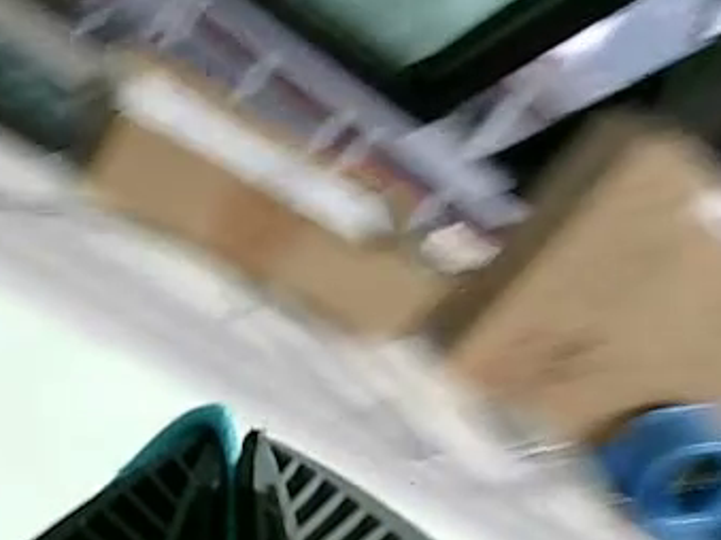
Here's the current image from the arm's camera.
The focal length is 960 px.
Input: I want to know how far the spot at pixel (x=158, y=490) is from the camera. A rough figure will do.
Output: approximately 115 mm
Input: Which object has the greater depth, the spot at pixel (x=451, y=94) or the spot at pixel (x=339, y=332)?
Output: the spot at pixel (x=451, y=94)
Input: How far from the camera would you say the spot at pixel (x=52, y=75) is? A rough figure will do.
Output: approximately 461 mm
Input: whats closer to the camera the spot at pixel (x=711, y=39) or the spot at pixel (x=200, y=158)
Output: the spot at pixel (x=200, y=158)
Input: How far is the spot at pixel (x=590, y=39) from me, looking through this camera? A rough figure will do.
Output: approximately 826 mm
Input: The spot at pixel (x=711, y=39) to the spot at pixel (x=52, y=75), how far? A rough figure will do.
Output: approximately 533 mm
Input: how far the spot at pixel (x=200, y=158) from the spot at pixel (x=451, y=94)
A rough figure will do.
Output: approximately 508 mm
